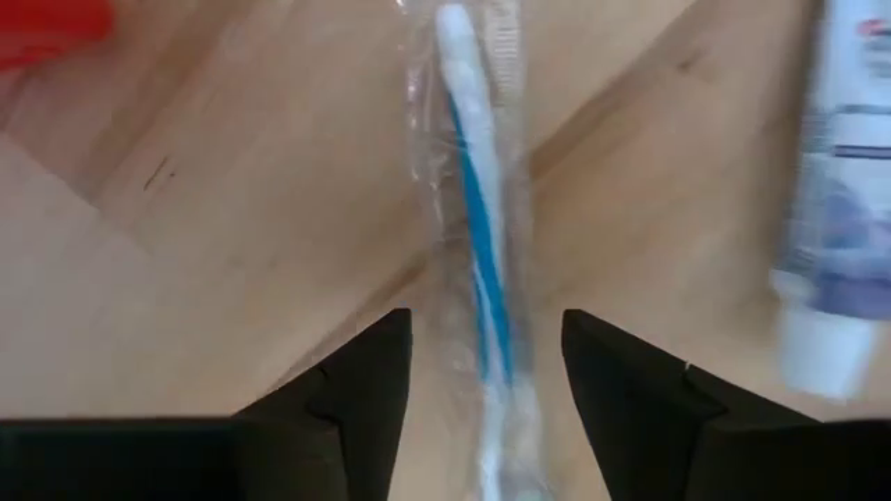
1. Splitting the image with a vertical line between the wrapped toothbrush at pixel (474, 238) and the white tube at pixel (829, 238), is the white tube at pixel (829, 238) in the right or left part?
Right.
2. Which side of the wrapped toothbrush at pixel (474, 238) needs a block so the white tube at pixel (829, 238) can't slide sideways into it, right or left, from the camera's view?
Right.
